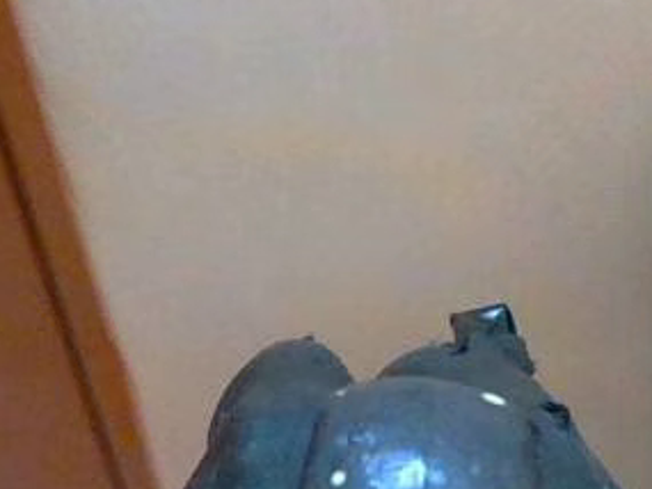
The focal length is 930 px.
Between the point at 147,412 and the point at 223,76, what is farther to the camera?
the point at 147,412

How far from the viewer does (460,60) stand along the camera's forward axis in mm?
592

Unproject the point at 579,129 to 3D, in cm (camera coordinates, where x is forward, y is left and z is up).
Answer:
(61.5, -16.4, 7.4)

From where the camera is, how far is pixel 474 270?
0.670 m

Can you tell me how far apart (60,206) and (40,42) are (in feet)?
0.387

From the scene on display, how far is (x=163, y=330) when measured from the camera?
711mm

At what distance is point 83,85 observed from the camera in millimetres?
607

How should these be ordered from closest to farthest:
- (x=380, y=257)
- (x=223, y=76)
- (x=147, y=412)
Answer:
1. (x=223, y=76)
2. (x=380, y=257)
3. (x=147, y=412)

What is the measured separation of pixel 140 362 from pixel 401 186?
0.830 ft

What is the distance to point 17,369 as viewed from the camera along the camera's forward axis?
0.733 metres

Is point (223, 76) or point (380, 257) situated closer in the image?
point (223, 76)

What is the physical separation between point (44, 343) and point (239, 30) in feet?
0.977

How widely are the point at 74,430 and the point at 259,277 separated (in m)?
0.225

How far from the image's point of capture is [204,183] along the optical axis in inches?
25.27

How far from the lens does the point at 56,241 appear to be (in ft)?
2.199

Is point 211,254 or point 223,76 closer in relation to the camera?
point 223,76

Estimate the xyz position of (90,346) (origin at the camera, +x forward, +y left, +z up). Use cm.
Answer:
(72.0, 18.3, -7.9)

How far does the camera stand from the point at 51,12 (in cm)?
58.2

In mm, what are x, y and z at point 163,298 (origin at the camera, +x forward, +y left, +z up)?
(695, 121, -40)

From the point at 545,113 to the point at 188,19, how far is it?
232mm

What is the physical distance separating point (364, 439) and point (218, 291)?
63.5 centimetres

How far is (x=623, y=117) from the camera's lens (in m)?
0.610

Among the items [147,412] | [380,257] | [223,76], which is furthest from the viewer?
[147,412]
